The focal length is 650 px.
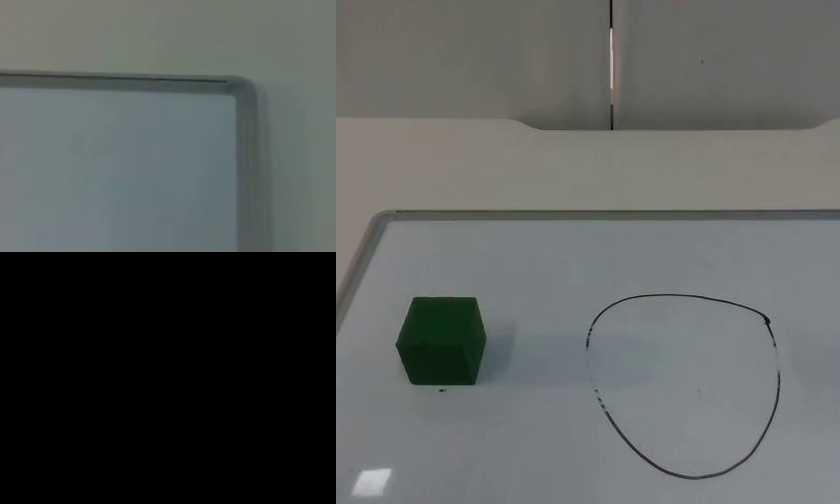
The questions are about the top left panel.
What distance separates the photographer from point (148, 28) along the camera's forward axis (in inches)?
21.90

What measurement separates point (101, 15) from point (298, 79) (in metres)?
0.174

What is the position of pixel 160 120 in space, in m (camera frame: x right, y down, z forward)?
(-0.006, -0.004, 0.500)

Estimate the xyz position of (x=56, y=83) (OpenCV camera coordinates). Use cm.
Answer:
(-8.7, -3.3, 52.0)

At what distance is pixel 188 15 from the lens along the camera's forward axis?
0.564 meters

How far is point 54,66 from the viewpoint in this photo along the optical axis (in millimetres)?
534

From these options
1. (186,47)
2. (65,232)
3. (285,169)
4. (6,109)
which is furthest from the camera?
(186,47)

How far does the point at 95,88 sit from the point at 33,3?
4.29 inches

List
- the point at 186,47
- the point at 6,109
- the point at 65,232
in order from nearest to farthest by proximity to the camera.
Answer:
the point at 65,232 < the point at 6,109 < the point at 186,47

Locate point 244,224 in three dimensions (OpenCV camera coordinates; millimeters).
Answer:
(54, 69, 450)

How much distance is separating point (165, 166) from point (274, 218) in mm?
89

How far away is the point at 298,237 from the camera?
1.464 feet

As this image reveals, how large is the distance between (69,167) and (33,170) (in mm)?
26

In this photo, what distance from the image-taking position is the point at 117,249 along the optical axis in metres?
0.441

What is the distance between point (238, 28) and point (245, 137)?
111 millimetres

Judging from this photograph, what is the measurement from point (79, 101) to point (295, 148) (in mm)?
170

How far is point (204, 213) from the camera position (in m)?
0.455

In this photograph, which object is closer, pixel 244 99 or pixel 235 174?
pixel 235 174

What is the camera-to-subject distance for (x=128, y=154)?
1.586ft

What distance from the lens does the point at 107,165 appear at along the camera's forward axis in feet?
1.569

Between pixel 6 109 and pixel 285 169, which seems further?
pixel 6 109

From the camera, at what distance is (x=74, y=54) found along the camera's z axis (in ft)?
1.775

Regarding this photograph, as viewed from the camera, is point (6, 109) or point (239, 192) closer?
point (239, 192)
